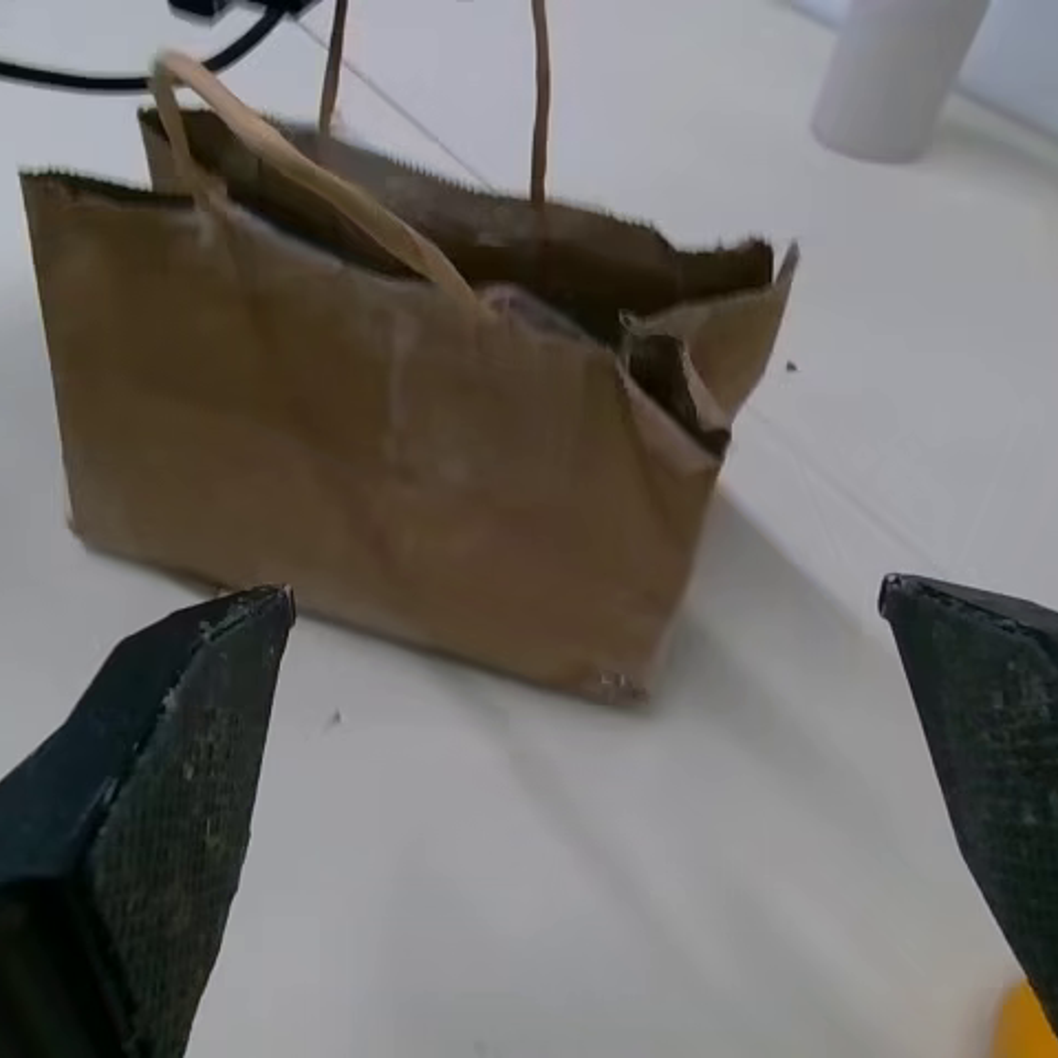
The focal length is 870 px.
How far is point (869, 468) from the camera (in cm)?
37.7
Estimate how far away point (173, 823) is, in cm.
6.8
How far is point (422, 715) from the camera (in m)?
0.271
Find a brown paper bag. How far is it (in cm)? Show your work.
Pixel: (448, 417)
Edges: (35, 269), (712, 482)
Size in the image = sqrt((712 - 35)^2 + (482 - 269)^2) = 710 px
Actual size ≈ 18.4 cm
Depth = focal length * actual size / size in the image = 870 * 18.4 / 710 = 22.5 cm
